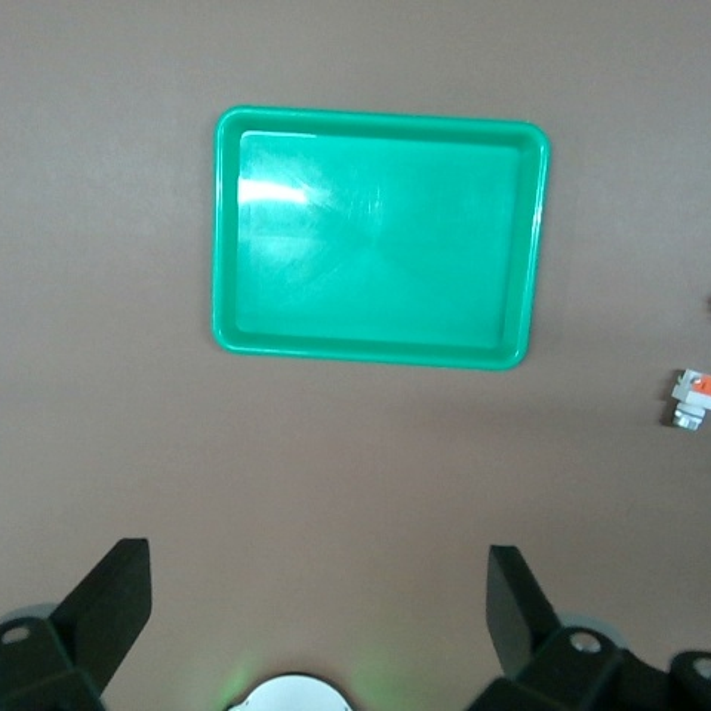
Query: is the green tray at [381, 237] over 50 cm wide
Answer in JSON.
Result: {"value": false}
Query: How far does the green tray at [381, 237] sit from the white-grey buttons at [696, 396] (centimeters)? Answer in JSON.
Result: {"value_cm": 38.1}
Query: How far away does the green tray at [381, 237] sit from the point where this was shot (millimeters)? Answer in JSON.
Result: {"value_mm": 615}
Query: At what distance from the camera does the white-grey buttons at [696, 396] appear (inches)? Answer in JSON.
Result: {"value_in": 24.3}
